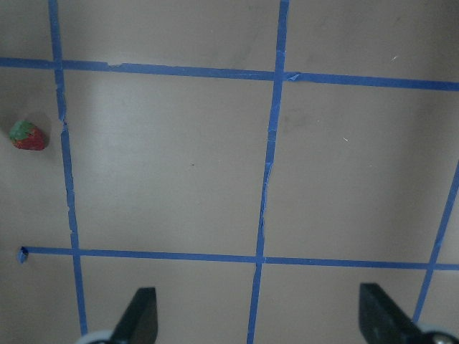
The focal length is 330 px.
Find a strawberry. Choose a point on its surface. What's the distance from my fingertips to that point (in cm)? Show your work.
Where the fingertips would meet: pixel (255, 293), depth ≈ 16.0 cm
Strawberry: pixel (26, 136), depth ≈ 35.9 cm
Ahead = object depth − fingertip depth = 35.9 − 16.0 = 19.9 cm
Right of the fingertips ≈ -23.3 cm
Down from the fingertips ≈ -9.8 cm
Straight-line distance = √(ahead² + right² + down²) = √(19.9² + (-23.3)² + (-9.8)²) = 32.2 cm
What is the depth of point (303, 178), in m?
0.409
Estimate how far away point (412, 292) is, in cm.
46.4
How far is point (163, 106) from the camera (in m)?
0.379
